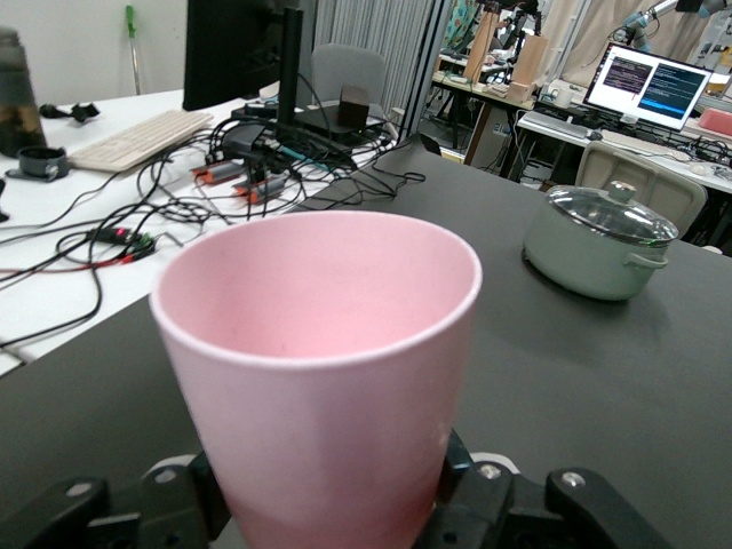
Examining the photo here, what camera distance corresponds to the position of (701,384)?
682 mm

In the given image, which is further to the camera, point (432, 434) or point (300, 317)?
point (300, 317)

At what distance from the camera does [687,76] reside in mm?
2249

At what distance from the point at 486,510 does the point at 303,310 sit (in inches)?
3.02

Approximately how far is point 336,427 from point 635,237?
80.5 cm

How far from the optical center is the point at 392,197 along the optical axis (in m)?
1.025

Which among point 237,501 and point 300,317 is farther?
point 300,317

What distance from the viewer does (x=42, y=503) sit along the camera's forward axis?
101 millimetres

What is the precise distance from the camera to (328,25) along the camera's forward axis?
8.037 ft

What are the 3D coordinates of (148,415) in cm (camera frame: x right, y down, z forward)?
(-22.3, 13.7, 44.4)

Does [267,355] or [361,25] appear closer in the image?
[267,355]

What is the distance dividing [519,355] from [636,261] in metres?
0.284

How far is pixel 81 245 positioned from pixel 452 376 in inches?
28.28

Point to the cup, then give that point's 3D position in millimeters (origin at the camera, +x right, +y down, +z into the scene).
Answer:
[320,342], at (-16, 21, 146)

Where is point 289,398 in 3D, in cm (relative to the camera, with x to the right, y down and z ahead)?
(-1.3, 2.0, 7.4)

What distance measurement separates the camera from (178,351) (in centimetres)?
7.9

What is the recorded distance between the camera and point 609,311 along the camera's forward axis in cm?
80.8

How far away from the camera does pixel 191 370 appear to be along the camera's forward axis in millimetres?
80
